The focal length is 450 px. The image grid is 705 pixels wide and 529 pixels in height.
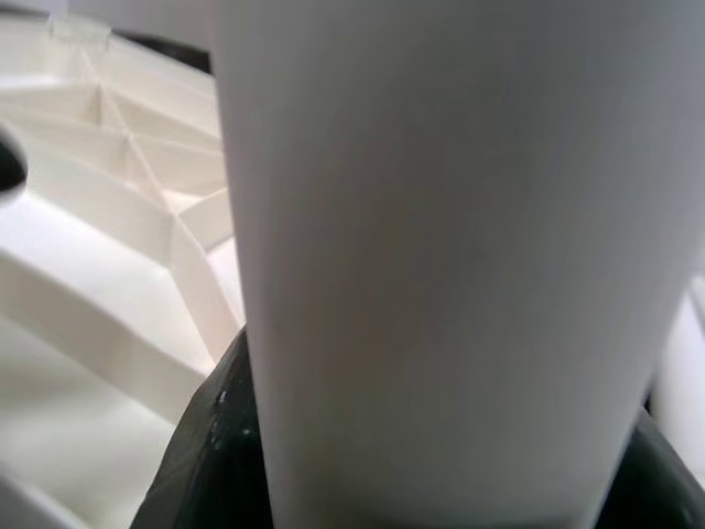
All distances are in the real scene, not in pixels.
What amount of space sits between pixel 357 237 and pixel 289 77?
0.058 ft

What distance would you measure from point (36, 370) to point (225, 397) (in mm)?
212

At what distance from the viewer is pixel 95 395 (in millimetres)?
220

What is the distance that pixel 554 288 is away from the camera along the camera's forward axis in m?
0.05

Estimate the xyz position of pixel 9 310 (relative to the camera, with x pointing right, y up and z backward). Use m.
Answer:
(-0.181, -0.027, -0.235)

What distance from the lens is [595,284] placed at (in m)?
0.05

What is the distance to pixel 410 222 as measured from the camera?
0.04 meters

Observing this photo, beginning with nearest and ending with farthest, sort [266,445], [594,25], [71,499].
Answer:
[594,25], [266,445], [71,499]

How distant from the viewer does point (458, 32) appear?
0.128ft

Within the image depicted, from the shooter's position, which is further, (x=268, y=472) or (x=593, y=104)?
(x=268, y=472)

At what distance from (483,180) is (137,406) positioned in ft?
0.76

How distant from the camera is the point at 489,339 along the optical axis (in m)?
0.05

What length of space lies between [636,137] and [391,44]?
2.5cm

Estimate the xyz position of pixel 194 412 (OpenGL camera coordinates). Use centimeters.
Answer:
(-2.3, -2.2, -6.4)

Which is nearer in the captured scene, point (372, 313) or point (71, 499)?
point (372, 313)

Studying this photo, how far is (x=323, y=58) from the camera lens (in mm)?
43

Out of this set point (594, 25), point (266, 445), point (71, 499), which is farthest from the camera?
point (71, 499)

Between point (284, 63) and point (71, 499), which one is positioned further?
point (71, 499)

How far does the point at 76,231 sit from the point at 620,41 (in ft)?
1.05

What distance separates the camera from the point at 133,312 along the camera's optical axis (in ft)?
0.84

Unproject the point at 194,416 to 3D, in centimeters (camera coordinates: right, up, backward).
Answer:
(-2.3, -2.2, -6.3)

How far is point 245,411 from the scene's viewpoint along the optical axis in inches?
2.42

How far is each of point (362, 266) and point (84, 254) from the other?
0.28 m
